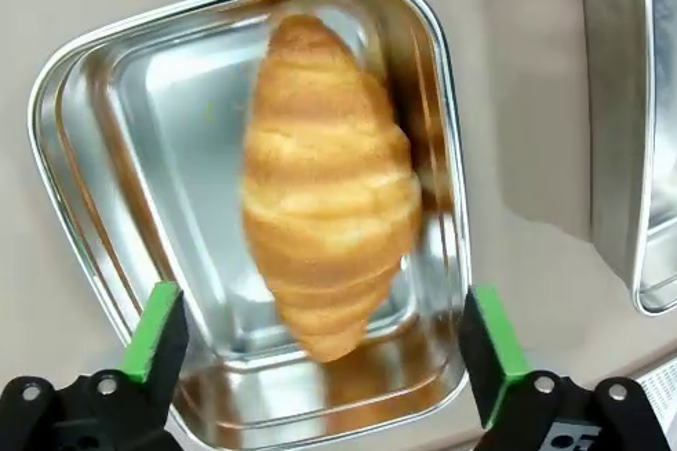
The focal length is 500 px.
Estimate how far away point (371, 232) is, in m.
0.167
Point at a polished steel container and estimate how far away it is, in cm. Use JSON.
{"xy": [75, 173], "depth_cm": 15.0}
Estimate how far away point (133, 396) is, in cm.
8.7
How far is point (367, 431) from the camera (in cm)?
19.5
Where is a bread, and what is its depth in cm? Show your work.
Position in the image: (330, 214)
Edge pixels: (241, 188), (419, 188)
Size in the image = 419 - 241 = 178 px
True size ~ 6.3 cm
Distance = focal length * true size / size in the image = 500 * 6.3 / 178 = 17.7 cm
